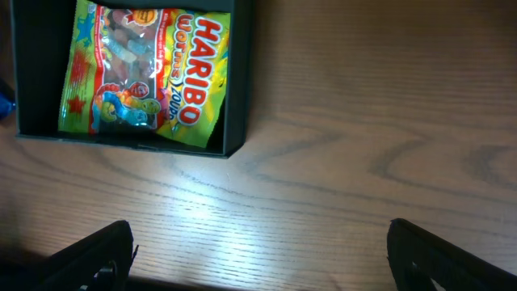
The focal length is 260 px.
The gripper's remaining advance to be level with the packet at (146, 77) is 8.0 in.
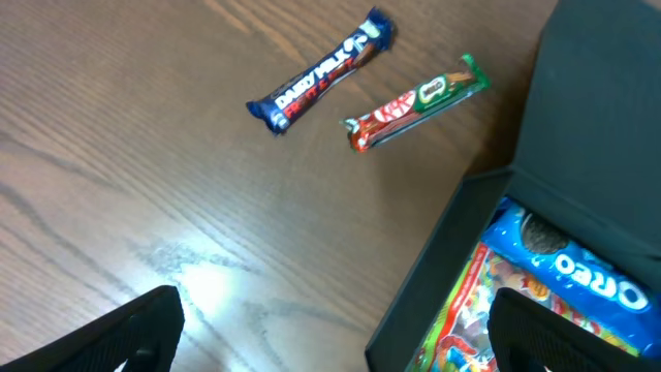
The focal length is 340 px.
The gripper's remaining advance to be level with the blue Oreo pack at (604, 295) is 5.0 in.
